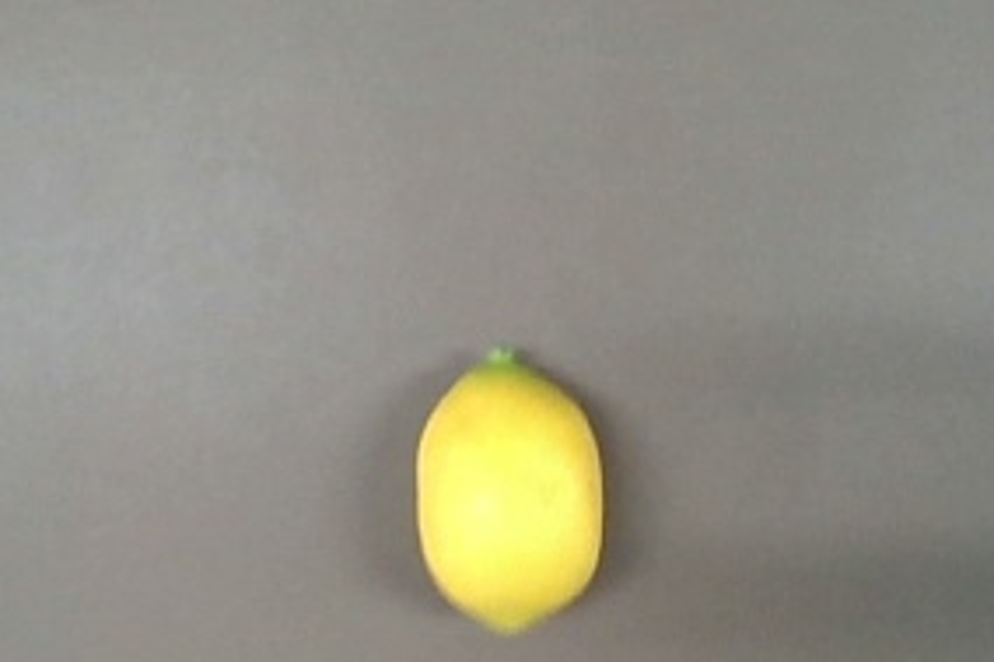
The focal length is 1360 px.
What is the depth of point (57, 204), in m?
0.495
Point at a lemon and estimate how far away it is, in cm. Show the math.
Location: (509, 446)
Endpoints: (509, 352), (509, 632)
Size in pixels = 632 - 352 = 280 px
Actual size ≈ 9.5 cm
Distance from the camera = focal length * actual size / size in pixels = 1360 * 9.5 / 280 = 46.1 cm
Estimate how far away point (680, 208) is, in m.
0.476
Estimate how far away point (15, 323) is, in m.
0.501
